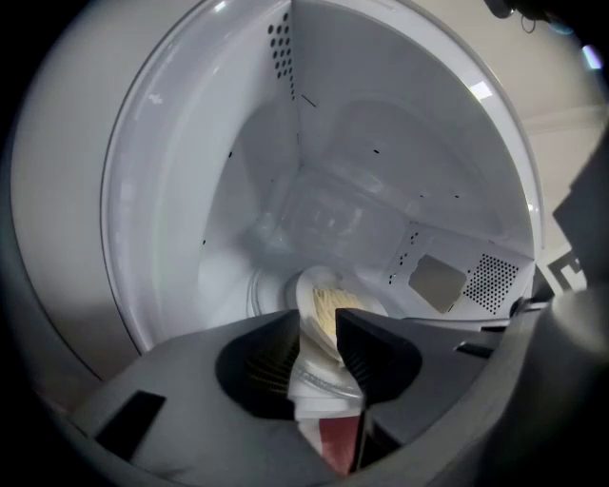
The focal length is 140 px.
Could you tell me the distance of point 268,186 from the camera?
0.20 m

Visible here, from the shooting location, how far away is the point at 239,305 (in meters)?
0.12

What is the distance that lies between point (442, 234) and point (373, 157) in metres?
0.20

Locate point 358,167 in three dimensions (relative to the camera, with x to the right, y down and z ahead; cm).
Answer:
(7.3, -11.1, 20.2)

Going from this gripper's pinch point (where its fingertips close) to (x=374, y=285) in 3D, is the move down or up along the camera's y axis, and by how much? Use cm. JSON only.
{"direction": "down", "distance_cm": 5.6}

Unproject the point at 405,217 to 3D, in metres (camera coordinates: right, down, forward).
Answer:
(0.212, -0.050, 0.286)

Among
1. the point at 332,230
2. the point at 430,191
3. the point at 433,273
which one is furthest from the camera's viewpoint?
the point at 332,230

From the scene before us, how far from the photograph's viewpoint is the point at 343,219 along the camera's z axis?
0.30 metres

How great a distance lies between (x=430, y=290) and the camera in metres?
0.20

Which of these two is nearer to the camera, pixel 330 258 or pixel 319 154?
pixel 319 154

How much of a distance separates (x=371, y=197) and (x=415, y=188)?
10.3cm

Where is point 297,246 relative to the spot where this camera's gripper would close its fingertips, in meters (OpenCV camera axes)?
(-0.037, -0.038, 0.200)

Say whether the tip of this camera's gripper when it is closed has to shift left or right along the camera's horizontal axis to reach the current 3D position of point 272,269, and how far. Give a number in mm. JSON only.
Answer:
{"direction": "left", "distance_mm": 63}

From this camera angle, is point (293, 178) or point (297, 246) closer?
point (293, 178)

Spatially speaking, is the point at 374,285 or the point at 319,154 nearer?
the point at 319,154

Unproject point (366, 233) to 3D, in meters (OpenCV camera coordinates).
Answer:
(0.125, -0.014, 0.309)

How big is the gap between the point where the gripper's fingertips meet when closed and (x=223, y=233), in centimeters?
10.8

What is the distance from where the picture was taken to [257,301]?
0.434 feet

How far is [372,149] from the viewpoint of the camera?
14.2cm

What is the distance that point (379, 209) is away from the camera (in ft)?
0.96

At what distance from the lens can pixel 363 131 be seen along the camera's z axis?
116 mm

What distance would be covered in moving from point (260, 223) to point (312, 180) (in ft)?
0.44

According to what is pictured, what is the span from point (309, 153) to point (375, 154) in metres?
0.10

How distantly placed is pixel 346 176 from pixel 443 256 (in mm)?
225

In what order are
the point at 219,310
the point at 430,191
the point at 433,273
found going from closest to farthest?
1. the point at 219,310
2. the point at 430,191
3. the point at 433,273

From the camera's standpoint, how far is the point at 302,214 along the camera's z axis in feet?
0.96

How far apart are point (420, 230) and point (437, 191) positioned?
0.14m
